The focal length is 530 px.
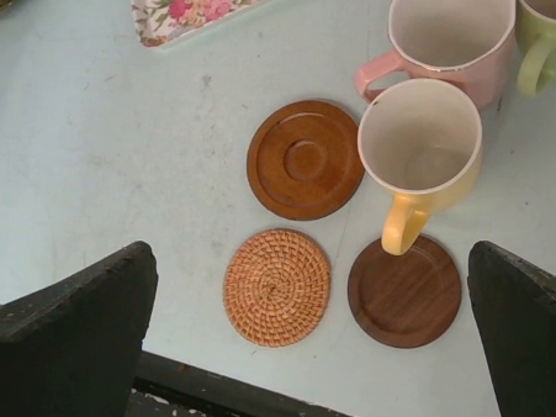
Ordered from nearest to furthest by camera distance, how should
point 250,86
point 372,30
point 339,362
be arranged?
point 339,362, point 372,30, point 250,86

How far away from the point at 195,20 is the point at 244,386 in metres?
0.37

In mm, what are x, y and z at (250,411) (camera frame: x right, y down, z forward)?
(-22, 169, 451)

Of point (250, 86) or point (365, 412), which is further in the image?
point (250, 86)

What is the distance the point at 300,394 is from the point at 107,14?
46.4 cm

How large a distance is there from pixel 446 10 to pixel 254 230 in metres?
0.24

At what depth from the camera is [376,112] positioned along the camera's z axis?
1.178ft

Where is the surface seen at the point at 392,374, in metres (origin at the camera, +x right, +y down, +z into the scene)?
(0.090, 0.129, 0.413)

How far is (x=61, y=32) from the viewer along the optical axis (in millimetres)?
630

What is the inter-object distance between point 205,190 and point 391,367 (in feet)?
0.76

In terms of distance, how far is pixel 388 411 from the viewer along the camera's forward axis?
408 millimetres

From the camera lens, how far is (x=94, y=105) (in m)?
0.59

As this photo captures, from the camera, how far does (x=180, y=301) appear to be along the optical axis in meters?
0.50

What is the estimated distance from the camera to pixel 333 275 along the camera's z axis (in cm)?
44.6

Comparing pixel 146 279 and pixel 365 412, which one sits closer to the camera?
pixel 146 279

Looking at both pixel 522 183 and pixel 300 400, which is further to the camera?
pixel 300 400

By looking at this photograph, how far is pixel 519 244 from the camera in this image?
0.40 metres

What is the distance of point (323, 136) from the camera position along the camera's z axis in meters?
0.47

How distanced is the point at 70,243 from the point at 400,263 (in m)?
0.34

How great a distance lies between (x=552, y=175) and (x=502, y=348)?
0.33 meters

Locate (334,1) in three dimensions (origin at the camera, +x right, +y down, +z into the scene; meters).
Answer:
(0.055, -0.200, 0.504)

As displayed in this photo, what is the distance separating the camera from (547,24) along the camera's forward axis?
0.32 metres

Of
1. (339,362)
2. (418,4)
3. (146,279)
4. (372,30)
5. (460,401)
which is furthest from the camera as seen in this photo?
(372,30)
